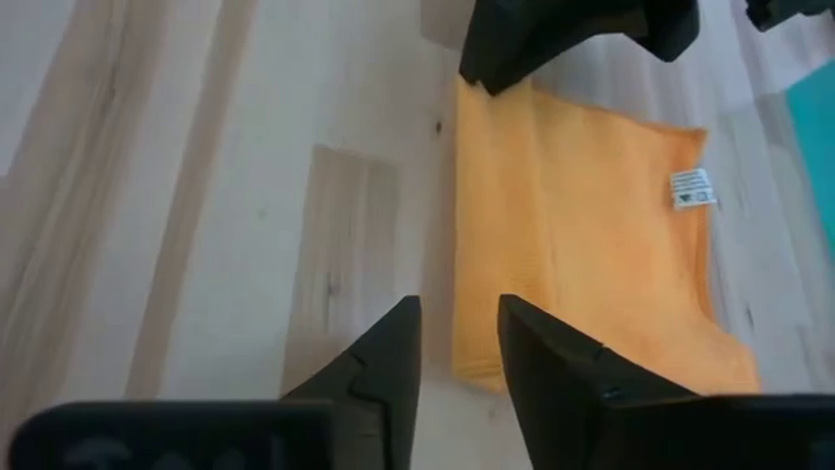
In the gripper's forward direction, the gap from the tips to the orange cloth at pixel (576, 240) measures 10.2 centimeters.
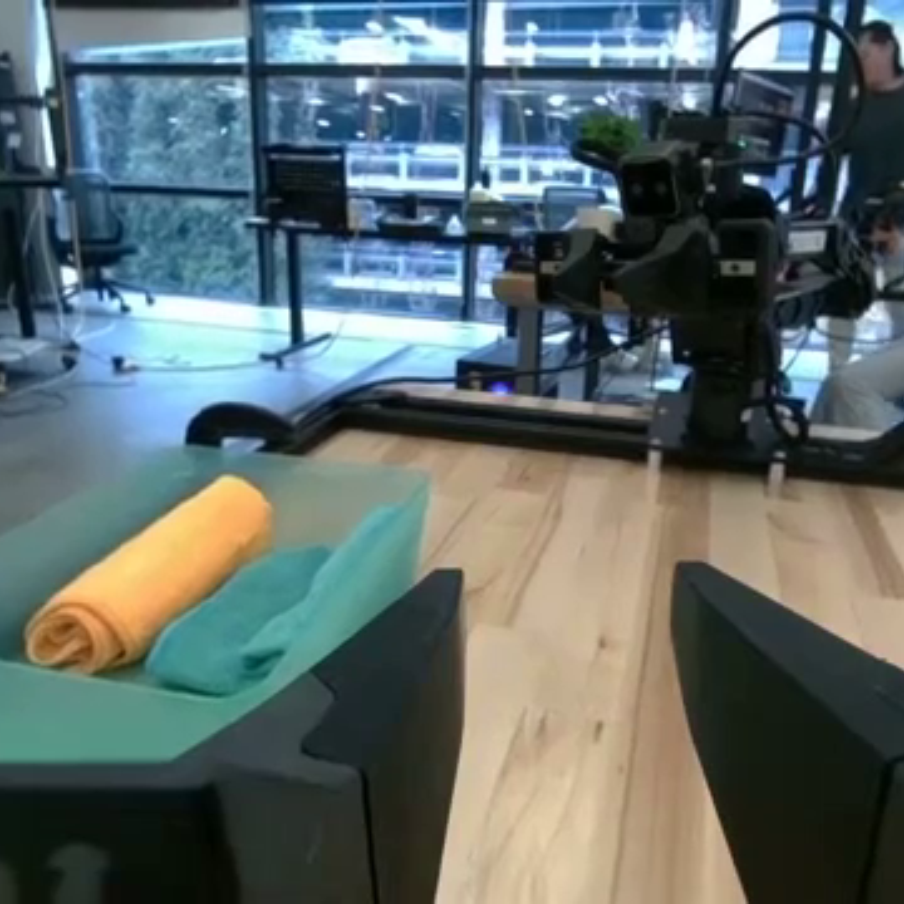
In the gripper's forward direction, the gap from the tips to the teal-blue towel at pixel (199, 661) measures 20.7 centimeters.
